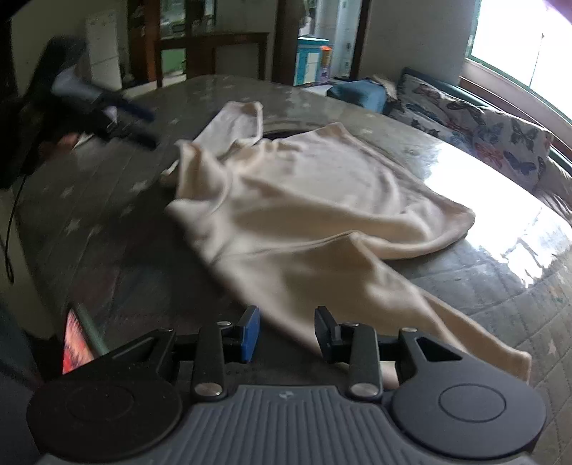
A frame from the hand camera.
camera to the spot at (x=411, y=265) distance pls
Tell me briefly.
From where the picture was taken, the spot at (x=411, y=265) is about 0.25 m away.
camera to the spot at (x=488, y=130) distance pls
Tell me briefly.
From where the picture was taken, the spot at (x=488, y=130) is about 1.21 m away.
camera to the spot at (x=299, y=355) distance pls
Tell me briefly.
From where the picture was taken, the spot at (x=299, y=355) is about 0.18 m away.
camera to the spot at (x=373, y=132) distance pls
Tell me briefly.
From where the picture was taken, the spot at (x=373, y=132) is about 0.47 m away.
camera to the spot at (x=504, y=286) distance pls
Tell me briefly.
From where the picture was taken, the spot at (x=504, y=286) is about 0.24 m away.
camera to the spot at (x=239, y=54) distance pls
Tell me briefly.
From where the picture was taken, the spot at (x=239, y=54) is about 2.13 m away.
